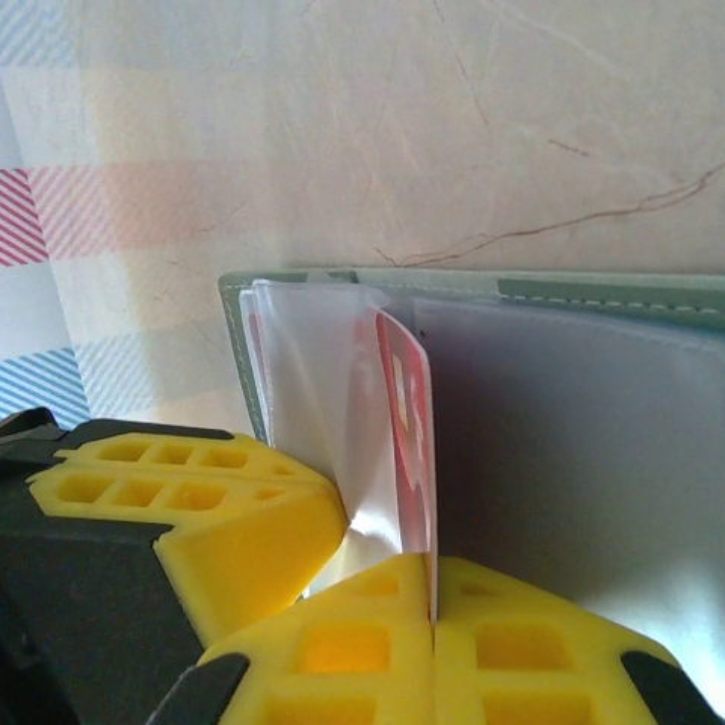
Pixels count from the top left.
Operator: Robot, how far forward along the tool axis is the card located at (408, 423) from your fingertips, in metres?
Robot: To be level with the card located at (408, 423), the gripper must still advance 0.019 metres.
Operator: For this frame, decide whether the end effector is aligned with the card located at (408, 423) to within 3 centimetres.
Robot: yes
